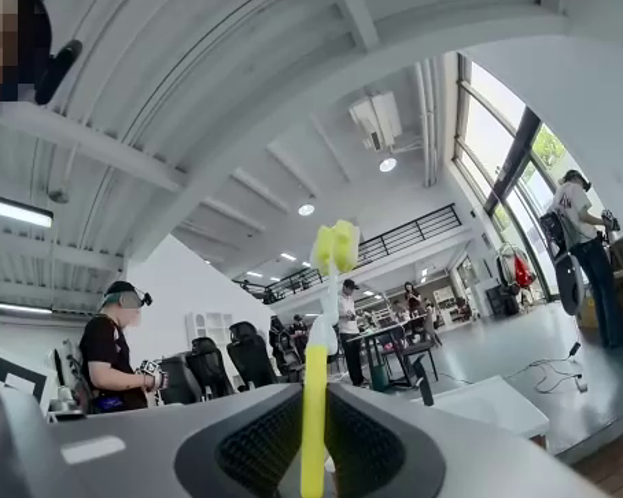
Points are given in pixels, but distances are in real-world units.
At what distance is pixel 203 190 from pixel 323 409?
203.9cm

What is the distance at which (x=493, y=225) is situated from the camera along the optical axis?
13.634ft

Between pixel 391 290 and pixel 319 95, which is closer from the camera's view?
pixel 319 95

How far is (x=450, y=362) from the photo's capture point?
2.169 m

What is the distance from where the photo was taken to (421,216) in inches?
244.40

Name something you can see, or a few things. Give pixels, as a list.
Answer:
- yellow handle (314, 428)

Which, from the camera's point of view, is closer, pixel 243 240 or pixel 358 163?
pixel 358 163

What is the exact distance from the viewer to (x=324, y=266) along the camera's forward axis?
0.199 m

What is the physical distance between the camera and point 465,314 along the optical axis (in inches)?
210.64

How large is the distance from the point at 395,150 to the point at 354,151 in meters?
1.283

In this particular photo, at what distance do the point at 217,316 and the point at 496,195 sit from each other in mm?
6449

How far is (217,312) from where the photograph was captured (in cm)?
395.2

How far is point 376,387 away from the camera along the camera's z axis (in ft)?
6.733

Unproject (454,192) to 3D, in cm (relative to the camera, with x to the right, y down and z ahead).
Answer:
(411.6, -176.1, 527.9)

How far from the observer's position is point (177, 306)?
3.131 metres

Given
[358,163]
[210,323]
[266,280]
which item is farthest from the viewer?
[266,280]

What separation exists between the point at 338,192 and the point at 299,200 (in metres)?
1.495

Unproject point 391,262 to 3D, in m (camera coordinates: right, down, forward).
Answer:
(2.477, 0.382, 6.105)
